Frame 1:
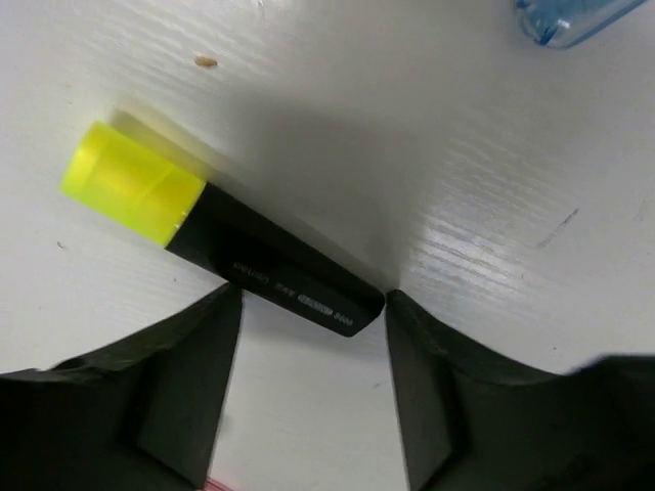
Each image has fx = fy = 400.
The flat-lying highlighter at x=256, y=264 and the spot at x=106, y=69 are 68 millimeters apart.
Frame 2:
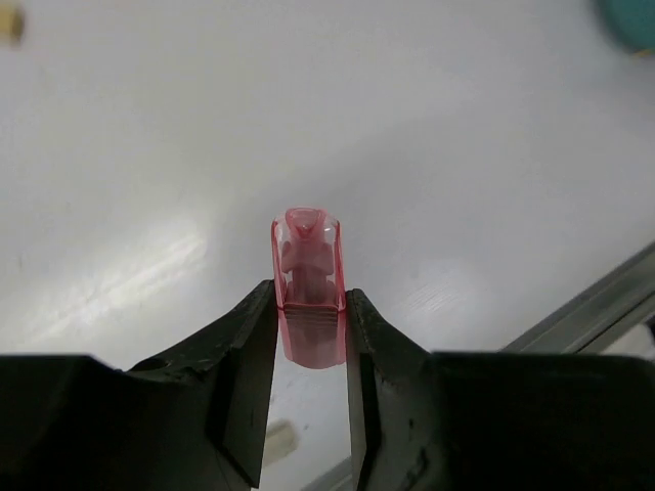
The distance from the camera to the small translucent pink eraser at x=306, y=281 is 122 millimeters.
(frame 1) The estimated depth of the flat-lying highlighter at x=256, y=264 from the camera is 130 millimeters.
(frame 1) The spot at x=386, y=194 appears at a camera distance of 125 millimeters.
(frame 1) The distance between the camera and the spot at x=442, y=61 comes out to 101 millimeters.
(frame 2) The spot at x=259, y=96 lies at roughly 314 millimeters from the camera.
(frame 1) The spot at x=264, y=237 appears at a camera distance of 127 millimeters.
